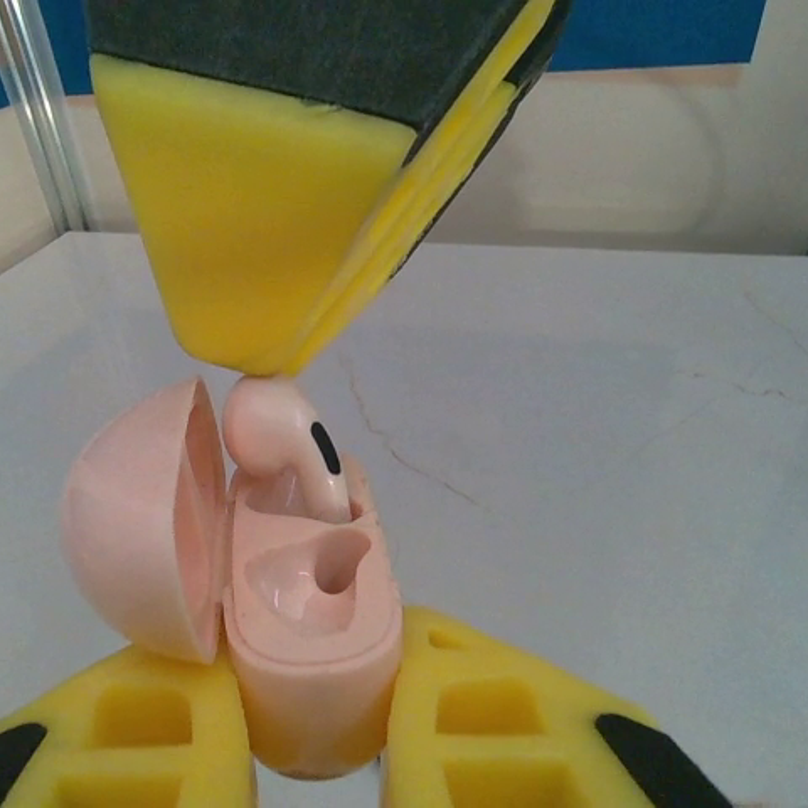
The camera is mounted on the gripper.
Input: Is the pale pink earbud too wide for a parallel gripper with a 0.027 m stroke?
Output: no
Input: Determine whether the pale pink earbud is down or up from the pink charging case at pixel (180, 559) in the image.
Output: up
Input: Which way does the pink charging case at pixel (180, 559) need to move, left or right, to be horizontally centred in the photo?
Output: right
